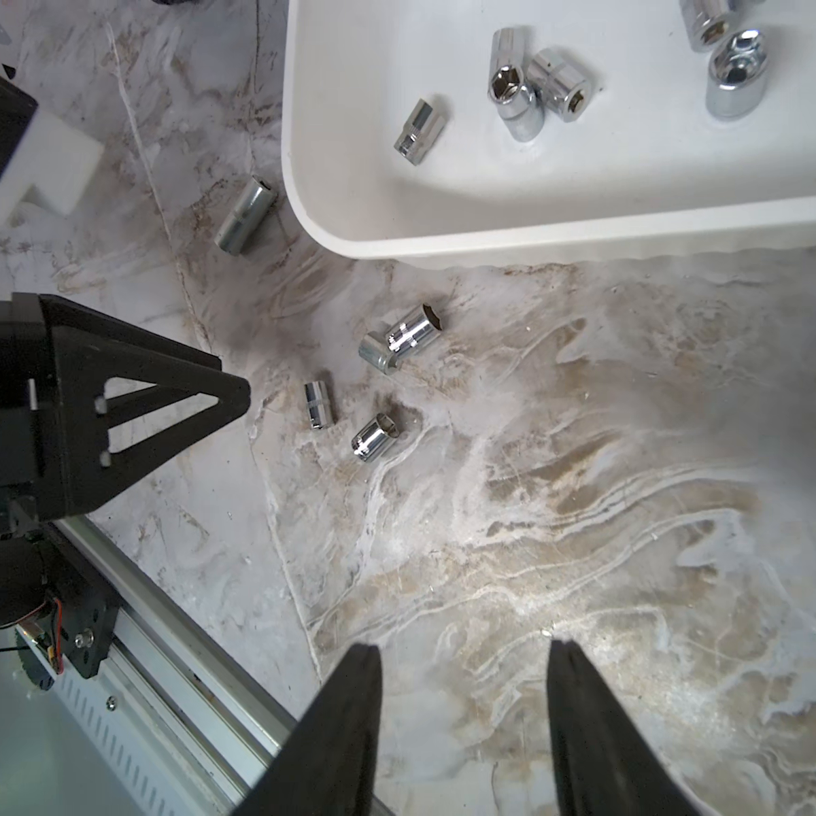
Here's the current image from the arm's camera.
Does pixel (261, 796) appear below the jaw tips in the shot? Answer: Yes.
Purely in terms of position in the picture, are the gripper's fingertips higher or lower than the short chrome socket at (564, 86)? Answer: The gripper's fingertips are lower in the picture.
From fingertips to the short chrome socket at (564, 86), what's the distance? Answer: It's 8.1 in.
